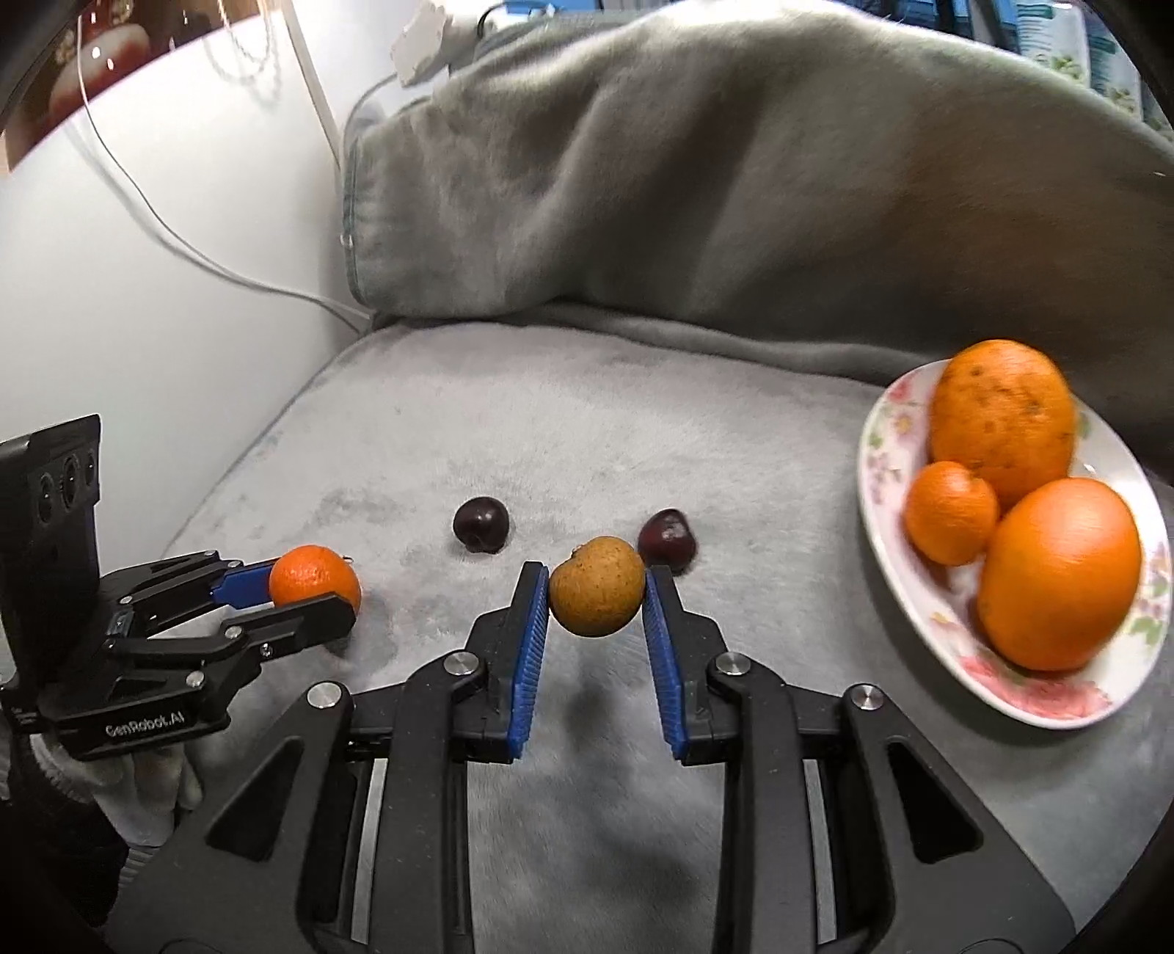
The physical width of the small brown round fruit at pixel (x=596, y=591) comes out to 1.1 inches.
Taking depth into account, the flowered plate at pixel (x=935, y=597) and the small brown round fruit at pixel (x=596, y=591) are 4.5 inches apart.
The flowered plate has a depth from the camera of 4.5 inches.
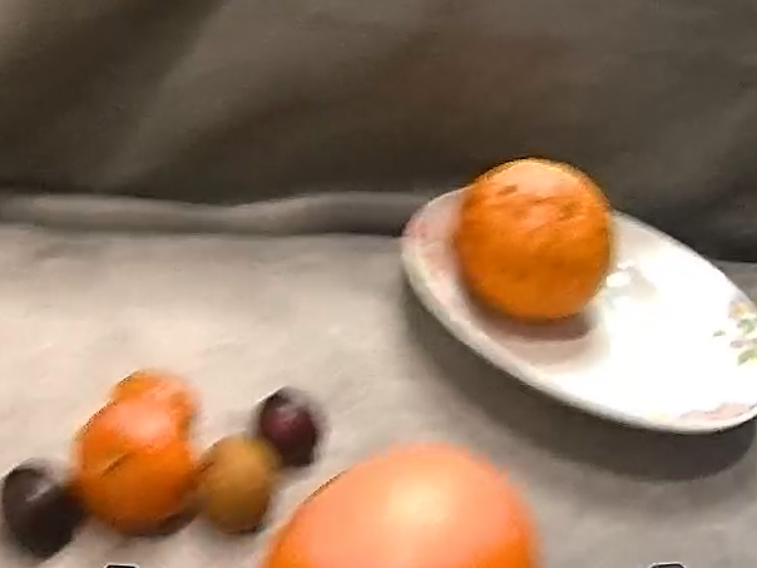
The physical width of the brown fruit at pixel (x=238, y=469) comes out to 0.9 inches.
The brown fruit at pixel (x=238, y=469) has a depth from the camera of 8.6 inches.
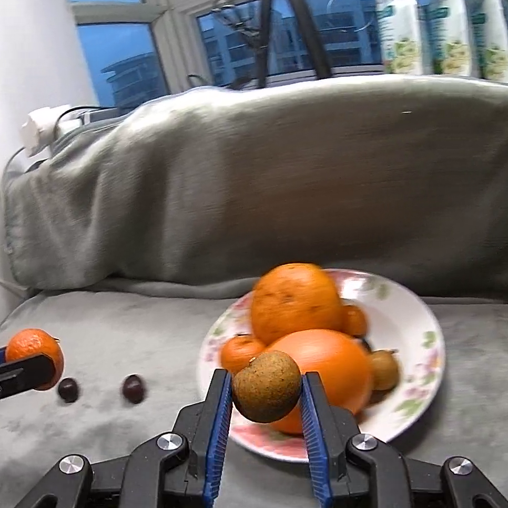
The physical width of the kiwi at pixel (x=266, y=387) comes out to 1.1 inches.
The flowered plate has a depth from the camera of 9.3 inches.
